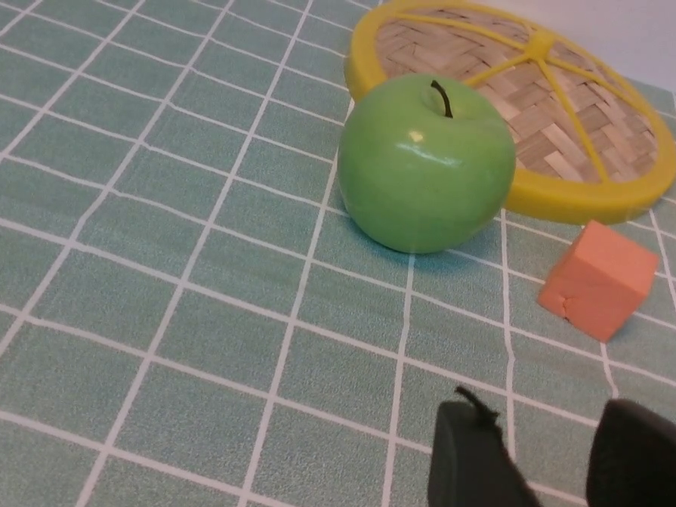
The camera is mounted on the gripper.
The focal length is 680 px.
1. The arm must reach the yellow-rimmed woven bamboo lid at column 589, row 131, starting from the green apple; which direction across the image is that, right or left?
right
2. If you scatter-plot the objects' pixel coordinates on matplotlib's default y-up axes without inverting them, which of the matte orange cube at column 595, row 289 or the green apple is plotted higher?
the matte orange cube
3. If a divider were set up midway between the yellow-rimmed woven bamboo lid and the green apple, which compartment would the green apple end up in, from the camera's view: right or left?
left
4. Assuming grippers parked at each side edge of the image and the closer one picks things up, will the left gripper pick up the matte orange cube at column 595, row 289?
no
